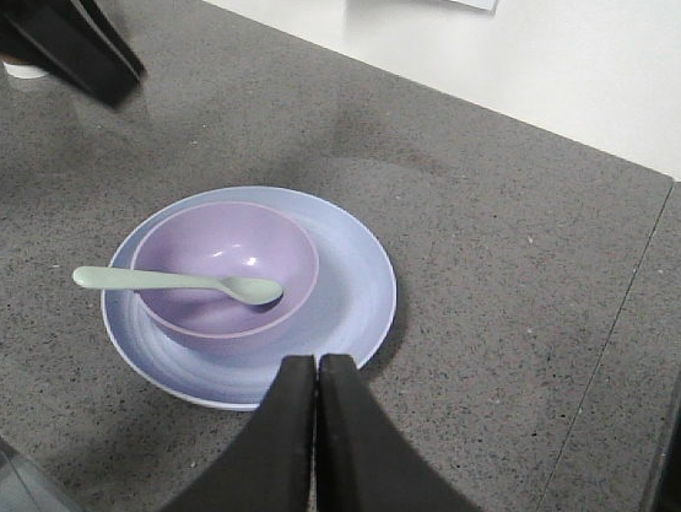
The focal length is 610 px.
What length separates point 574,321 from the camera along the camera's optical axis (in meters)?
0.492

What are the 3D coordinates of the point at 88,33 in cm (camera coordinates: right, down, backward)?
(-11.8, -10.4, -28.6)

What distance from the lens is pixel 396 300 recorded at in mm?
488

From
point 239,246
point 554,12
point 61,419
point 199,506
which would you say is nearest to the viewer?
point 199,506

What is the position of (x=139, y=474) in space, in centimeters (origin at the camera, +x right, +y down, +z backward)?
(-12.2, 13.2, -37.3)

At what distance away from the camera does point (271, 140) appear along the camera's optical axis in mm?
632

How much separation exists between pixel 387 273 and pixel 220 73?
1.266 feet

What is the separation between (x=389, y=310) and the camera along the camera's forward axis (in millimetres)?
438

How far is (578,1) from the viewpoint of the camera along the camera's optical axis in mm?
589

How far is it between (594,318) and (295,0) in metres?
0.537

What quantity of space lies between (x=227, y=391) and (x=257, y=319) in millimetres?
62

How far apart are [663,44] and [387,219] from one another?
0.293m

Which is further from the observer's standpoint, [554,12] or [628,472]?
[554,12]

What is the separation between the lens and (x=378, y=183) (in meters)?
0.598

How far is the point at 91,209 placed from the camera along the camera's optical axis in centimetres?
53.2

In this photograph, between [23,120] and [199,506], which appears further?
[23,120]

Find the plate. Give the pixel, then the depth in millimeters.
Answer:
(358,285), 485 millimeters

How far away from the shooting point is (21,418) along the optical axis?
38.8cm
